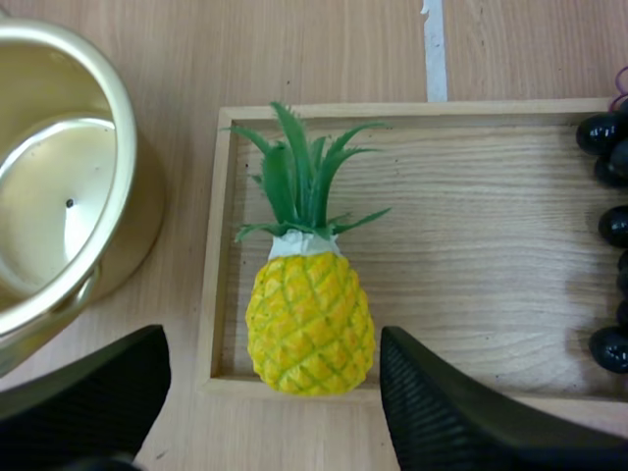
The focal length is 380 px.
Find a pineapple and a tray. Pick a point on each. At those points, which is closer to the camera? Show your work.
Pineapple: pixel (308, 316), depth ≈ 15.2 cm
Tray: pixel (487, 260), depth ≈ 20.3 cm
Compare the depths: 15.2 < 20.3
Closer: pineapple
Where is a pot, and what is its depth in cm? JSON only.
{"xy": [81, 193], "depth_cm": 24.6}
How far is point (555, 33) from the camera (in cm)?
23.2
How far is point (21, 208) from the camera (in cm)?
24.7
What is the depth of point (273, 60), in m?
0.25
